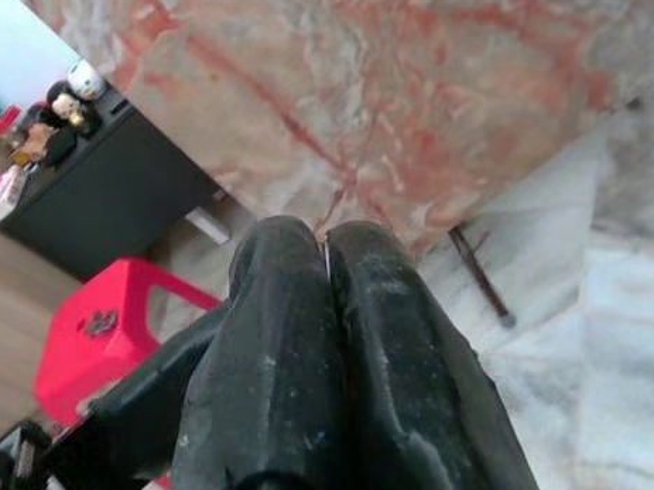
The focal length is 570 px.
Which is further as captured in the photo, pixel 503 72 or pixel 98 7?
pixel 503 72

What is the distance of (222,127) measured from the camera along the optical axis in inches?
31.03

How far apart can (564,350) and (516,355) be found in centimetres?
7.9

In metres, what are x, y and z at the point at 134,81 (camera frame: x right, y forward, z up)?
(-0.260, 0.730, 0.221)

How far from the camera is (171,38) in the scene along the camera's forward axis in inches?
27.86

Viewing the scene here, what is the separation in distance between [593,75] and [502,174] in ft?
0.621

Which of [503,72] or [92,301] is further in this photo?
[92,301]

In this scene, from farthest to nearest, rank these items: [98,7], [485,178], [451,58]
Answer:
[485,178], [451,58], [98,7]

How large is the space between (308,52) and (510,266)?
60.7 cm

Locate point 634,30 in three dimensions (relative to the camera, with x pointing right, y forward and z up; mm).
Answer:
(431, 814, 303)

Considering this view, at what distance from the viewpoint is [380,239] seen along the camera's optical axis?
0.086 meters

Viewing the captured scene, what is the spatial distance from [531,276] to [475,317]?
128 mm

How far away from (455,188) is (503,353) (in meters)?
0.322

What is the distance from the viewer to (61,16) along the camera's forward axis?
67.1 centimetres

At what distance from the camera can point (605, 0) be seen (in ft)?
2.564

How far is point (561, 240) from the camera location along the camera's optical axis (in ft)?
3.555

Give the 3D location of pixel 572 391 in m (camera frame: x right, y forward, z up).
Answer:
(0.378, 0.926, -0.226)

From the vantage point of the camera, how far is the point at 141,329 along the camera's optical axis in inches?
41.61

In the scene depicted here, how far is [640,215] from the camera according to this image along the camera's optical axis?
1019mm

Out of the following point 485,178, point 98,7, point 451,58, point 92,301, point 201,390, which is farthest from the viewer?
point 92,301

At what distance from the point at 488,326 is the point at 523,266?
0.136 meters

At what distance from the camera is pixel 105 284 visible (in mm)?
1167

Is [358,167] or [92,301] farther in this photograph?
[92,301]
